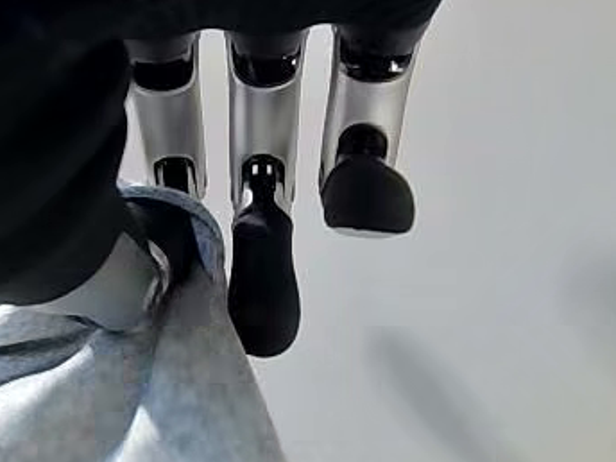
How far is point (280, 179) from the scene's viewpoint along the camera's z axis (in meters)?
0.147

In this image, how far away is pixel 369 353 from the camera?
40.7 cm

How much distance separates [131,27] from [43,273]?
0.040 meters

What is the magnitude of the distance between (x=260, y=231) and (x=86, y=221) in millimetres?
57

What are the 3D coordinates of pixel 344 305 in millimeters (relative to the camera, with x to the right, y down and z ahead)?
(25, 53, 410)

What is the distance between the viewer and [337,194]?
0.128 meters

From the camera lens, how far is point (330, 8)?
9.2cm

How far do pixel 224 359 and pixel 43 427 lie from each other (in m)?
0.042

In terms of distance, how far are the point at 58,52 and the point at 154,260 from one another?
6.2 cm

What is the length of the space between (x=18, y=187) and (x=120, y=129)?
2.1 cm

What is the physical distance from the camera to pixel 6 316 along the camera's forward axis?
0.123 m

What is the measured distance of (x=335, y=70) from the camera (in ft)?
0.450

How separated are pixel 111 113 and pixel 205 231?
5.9 cm

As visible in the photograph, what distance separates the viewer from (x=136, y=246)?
0.104m

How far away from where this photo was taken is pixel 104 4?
57 mm

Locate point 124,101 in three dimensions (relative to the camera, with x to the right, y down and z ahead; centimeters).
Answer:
(-2.5, -1.8, 7.5)

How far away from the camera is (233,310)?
0.392 ft

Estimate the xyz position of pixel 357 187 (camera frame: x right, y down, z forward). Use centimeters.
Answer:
(1.1, -1.0, 12.8)
